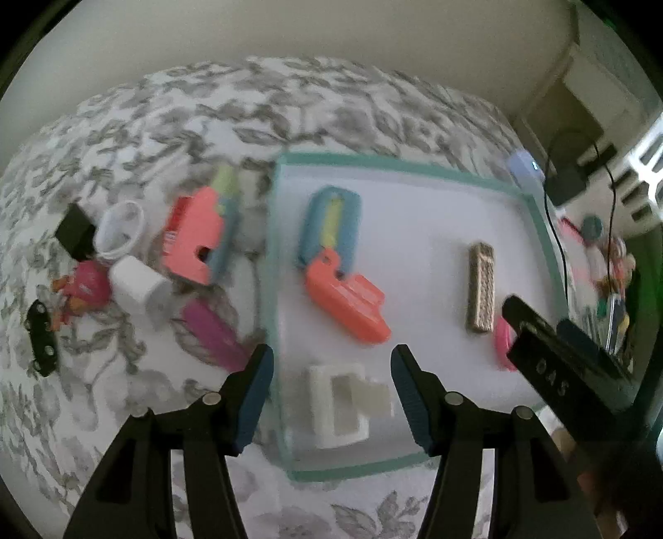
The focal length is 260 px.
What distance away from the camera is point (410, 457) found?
0.137m

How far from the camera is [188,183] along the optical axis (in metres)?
0.193

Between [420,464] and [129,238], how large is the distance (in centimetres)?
30.6

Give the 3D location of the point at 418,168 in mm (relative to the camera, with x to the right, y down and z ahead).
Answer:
(79, -104, 202)

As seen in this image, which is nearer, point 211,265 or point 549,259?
point 211,265

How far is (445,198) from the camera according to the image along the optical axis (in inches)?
8.78

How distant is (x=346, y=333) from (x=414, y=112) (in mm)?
297

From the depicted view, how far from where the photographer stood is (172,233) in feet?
0.522

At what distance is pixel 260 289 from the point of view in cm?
17.7

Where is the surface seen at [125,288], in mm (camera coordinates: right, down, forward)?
(-130, 2, 123)

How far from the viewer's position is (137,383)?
0.141m

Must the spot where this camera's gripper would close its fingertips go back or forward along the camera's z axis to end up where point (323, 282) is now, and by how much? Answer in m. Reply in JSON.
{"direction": "forward", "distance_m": 0.028}

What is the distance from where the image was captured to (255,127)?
21.8cm

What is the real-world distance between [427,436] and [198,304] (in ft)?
0.513

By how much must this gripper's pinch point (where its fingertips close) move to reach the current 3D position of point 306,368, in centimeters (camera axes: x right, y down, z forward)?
(-1.6, 2.1, 3.3)

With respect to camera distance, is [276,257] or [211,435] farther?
[276,257]

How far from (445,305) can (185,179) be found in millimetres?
253

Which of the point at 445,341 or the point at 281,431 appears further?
the point at 445,341

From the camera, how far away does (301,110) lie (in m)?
0.232

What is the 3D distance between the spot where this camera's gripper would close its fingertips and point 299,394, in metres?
0.051

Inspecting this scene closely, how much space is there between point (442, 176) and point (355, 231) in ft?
0.368

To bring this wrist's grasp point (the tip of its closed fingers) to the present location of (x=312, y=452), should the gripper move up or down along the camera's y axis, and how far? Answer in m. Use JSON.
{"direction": "down", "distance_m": 0.080}

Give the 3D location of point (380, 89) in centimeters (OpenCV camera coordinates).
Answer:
(7.0, -27.4, 27.5)

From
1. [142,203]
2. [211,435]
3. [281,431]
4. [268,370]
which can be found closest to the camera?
[211,435]

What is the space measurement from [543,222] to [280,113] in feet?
1.049

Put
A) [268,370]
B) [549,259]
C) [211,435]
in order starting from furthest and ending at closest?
[549,259], [268,370], [211,435]

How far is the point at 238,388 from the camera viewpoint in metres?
0.083
